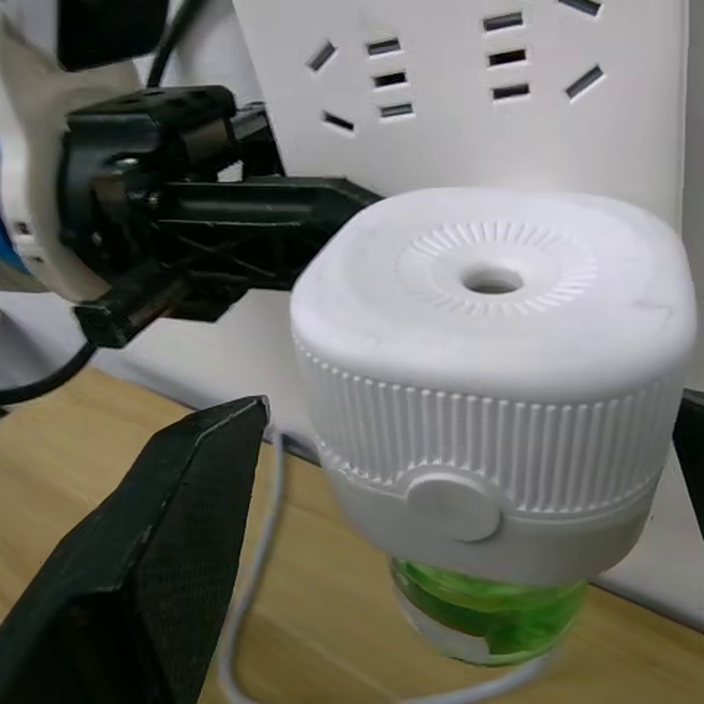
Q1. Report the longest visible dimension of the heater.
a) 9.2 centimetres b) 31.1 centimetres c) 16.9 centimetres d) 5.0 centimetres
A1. a) 9.2 centimetres

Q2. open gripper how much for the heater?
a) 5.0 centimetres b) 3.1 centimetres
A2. a) 5.0 centimetres

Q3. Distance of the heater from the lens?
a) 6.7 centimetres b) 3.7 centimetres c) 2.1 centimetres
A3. a) 6.7 centimetres

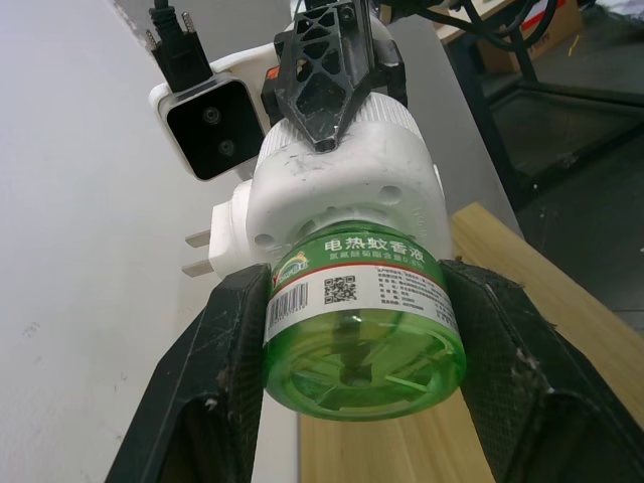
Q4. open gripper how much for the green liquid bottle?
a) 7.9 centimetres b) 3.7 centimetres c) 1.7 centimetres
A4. b) 3.7 centimetres

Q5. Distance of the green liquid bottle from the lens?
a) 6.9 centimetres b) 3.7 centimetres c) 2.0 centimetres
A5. a) 6.9 centimetres

